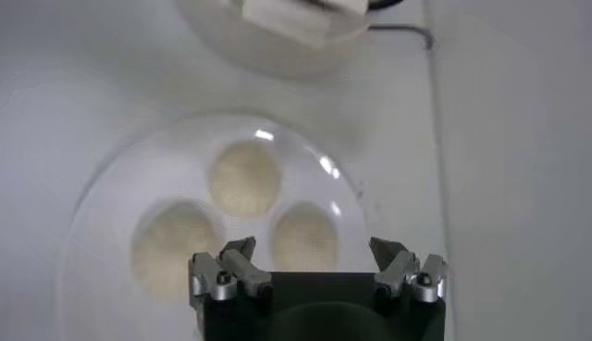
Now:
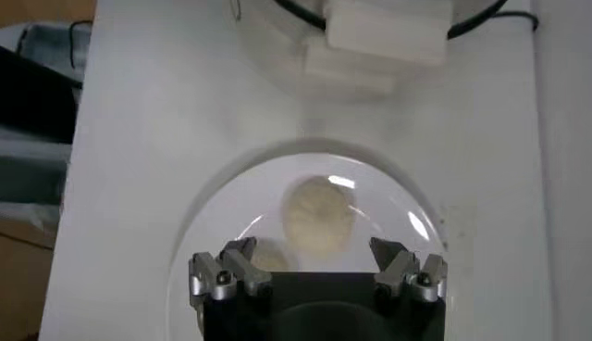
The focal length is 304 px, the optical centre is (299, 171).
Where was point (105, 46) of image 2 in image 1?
out of view
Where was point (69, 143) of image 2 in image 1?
out of view
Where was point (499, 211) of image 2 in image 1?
[413, 184]
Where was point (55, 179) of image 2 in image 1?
out of view
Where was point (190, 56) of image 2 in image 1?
out of view
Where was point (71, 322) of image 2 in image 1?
out of view
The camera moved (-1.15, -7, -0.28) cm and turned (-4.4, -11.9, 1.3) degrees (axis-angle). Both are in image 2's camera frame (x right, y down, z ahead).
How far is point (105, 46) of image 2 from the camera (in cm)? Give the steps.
Same point in image 1: out of view, so can't triangulate
Estimated depth: about 36.3 cm
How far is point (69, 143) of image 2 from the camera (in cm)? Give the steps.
Same point in image 1: out of view, so can't triangulate
Estimated depth: about 83.3 cm
